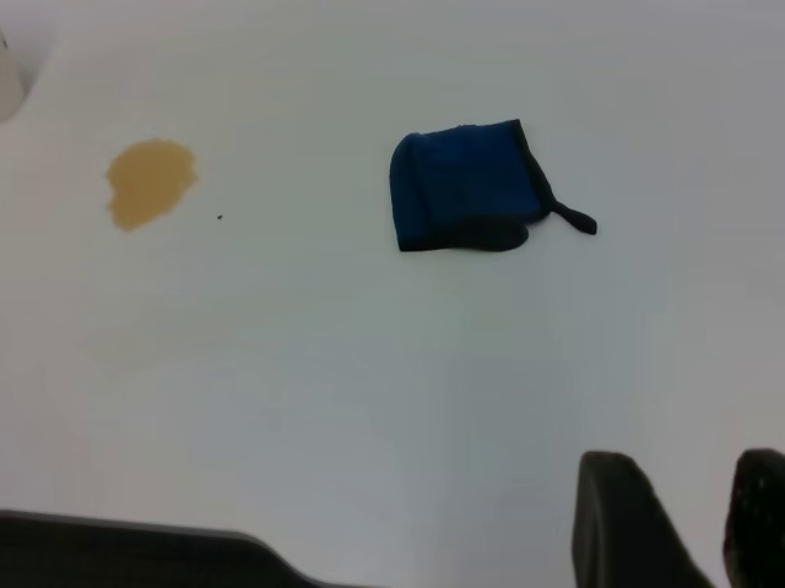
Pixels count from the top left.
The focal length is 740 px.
(1) To grasp the stain seen at (150, 181), what opening width is needed (centimeters)?
Solution: 7.8cm
(2) What's the z-distance of the rag seen at (469, 189) from the camera (centimeters)?
Solution: 59.7cm
(3) what is distance of the stain seen at (150, 181) to the camera
Use centimeters.
Solution: 61.8cm
